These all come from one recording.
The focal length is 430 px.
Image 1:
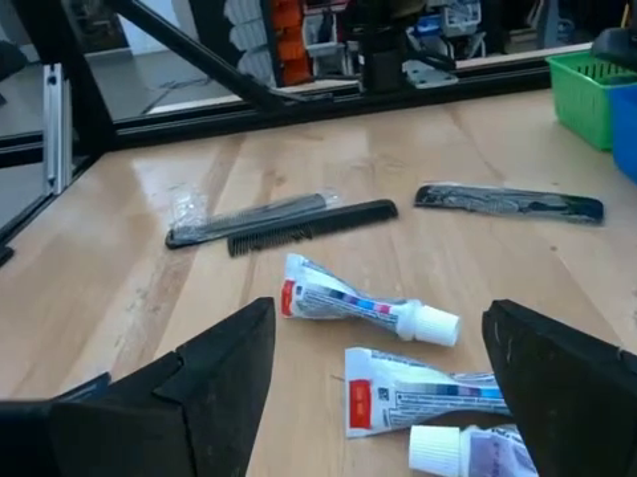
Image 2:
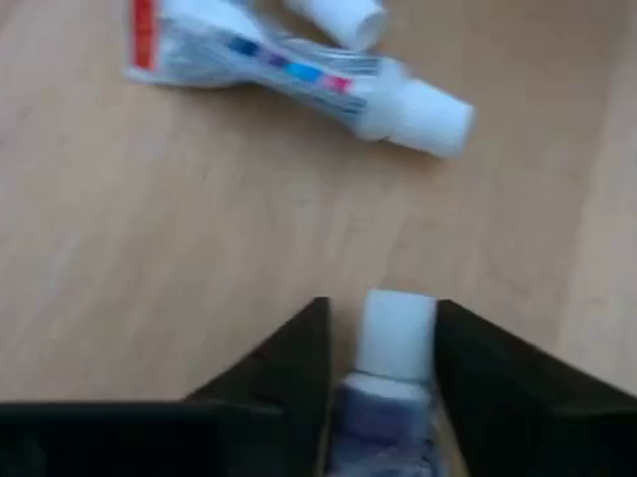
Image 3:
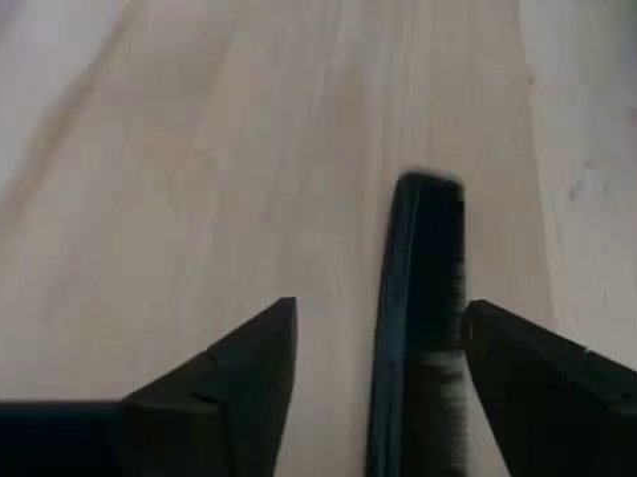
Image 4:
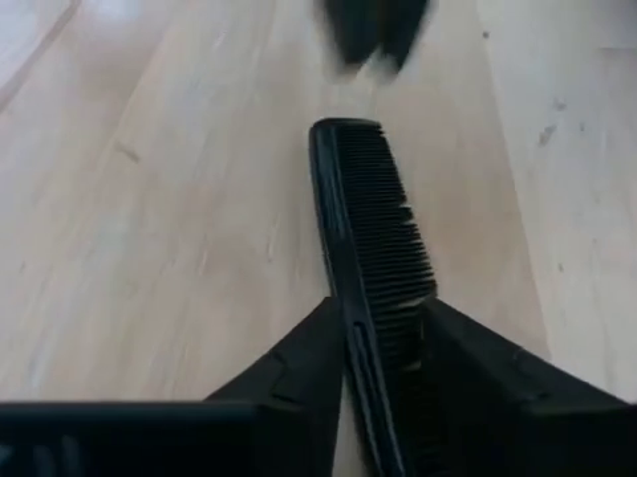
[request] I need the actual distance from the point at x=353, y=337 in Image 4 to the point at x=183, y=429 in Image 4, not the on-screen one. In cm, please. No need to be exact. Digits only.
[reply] 6
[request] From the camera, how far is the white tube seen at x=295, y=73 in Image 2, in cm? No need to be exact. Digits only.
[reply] 10
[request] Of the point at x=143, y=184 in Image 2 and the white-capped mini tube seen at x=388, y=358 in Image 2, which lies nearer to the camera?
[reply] white-capped mini tube seen at x=388, y=358 in Image 2
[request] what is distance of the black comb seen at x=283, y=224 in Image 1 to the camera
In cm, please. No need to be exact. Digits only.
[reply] 32
